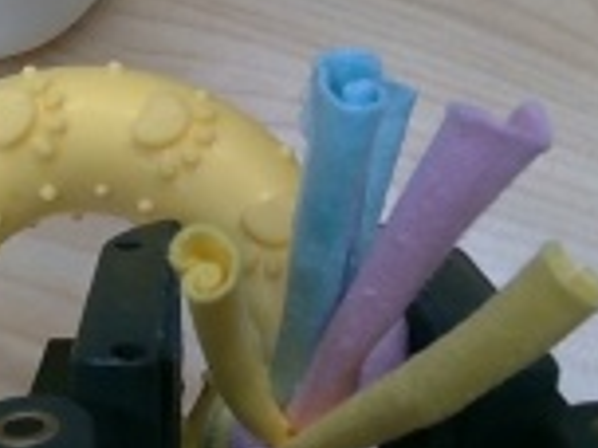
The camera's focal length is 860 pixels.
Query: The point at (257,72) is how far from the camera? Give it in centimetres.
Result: 20.6 cm
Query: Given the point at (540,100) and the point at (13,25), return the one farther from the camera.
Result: The point at (540,100)
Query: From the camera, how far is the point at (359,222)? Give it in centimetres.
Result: 7.4 cm
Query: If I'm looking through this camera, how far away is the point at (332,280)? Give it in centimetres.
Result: 7.7 cm
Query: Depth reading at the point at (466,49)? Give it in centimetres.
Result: 21.5 cm
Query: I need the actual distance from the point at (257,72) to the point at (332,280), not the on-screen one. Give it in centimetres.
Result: 13.6 cm
